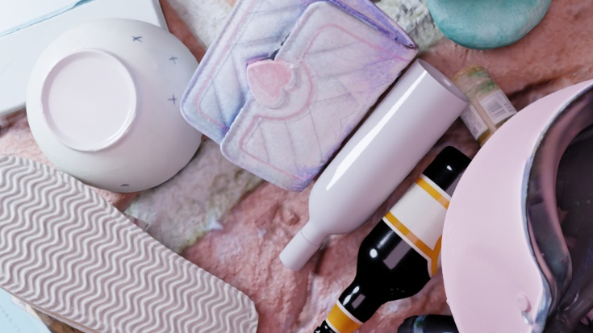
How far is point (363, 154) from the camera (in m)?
0.56
